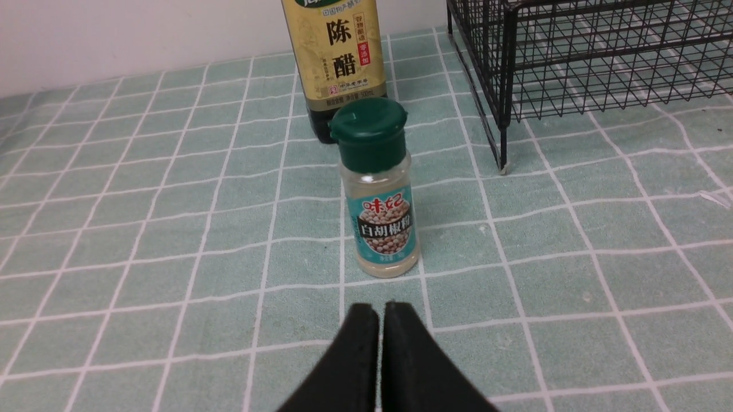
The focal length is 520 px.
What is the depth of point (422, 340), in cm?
9.5
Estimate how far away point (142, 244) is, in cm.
35.6
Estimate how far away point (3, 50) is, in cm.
54.4
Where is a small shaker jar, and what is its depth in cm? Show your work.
Location: (381, 195)
Opposite edges: (344, 191), (410, 185)
Apparent span = sqrt((410 - 344)**2 + (191 - 185)**2) = 66 px
Physical span ~ 3.5 cm
Distance from the camera = focal length * physical span / apparent span = 520 * 3.5 / 66 = 27.6 cm
